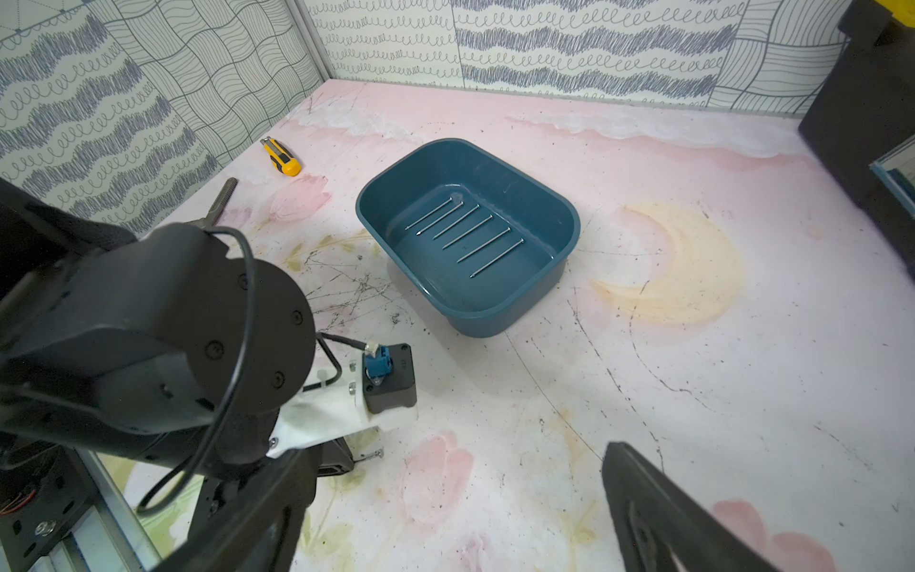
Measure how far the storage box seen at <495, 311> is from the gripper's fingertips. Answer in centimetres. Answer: About 17.6 cm
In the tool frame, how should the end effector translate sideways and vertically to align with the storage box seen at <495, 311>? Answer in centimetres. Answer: 3.3 cm to the right, 5.2 cm down
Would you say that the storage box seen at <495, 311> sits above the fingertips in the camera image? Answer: Yes
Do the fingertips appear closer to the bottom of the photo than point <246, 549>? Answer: No
